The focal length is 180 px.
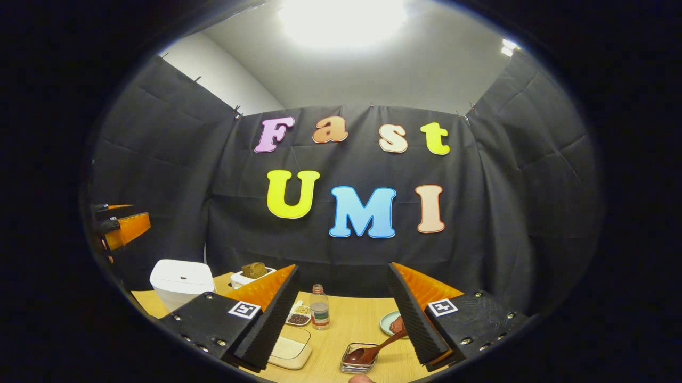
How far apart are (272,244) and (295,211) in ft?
0.887

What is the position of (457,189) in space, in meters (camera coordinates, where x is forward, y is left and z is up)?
(0.873, -0.699, 0.032)

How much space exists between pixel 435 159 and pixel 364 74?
1955mm

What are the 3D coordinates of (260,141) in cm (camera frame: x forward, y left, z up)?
(107.7, 58.3, 43.1)

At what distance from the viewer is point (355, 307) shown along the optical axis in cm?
59.5

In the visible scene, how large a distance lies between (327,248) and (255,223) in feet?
1.556

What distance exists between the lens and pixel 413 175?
3.134ft

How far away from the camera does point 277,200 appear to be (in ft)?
3.165

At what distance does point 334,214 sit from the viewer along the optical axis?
3.106 ft

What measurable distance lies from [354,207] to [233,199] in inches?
30.73

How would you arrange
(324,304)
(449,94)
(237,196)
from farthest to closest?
(449,94)
(237,196)
(324,304)

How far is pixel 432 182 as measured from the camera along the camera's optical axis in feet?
3.031

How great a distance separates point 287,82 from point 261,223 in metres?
2.549

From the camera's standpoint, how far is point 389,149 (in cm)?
101.7

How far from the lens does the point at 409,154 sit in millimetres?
999

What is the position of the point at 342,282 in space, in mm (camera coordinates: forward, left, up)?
(839, 0, -554)

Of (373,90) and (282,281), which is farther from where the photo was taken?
(373,90)

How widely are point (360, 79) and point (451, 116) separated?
167.8cm

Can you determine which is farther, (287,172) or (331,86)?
(331,86)

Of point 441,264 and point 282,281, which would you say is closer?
point 282,281

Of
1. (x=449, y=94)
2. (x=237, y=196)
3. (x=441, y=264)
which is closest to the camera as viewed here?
(x=441, y=264)

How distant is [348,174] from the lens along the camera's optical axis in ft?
3.290

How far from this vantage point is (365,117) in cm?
110.6
